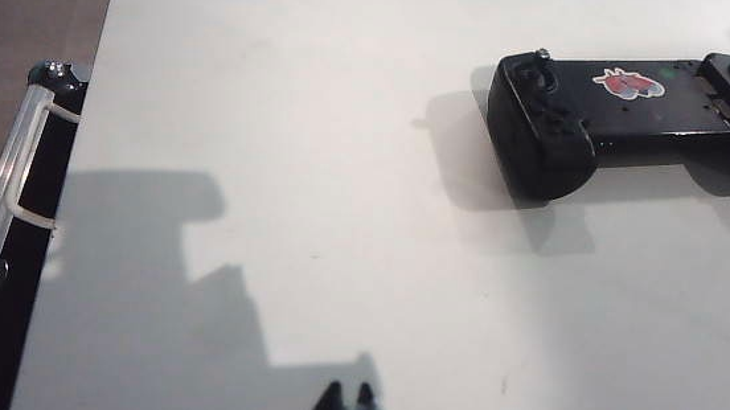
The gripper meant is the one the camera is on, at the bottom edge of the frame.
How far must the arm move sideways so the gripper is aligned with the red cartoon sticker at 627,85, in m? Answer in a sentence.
The lateral move that lines the hand up with the red cartoon sticker at 627,85 is 0.160 meters to the right.
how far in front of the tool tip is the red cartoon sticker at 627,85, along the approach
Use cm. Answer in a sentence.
The approach depth from the fingertips to the red cartoon sticker at 627,85 is about 32.9 centimeters.
